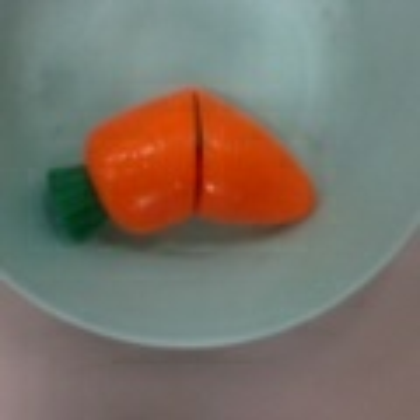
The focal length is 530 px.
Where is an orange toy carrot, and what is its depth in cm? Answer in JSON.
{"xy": [138, 173], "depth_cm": 13.5}
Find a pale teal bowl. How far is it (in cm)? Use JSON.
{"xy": [337, 82], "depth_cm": 16.0}
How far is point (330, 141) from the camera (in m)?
0.163
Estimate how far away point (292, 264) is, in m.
0.153
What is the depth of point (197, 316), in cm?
14.5
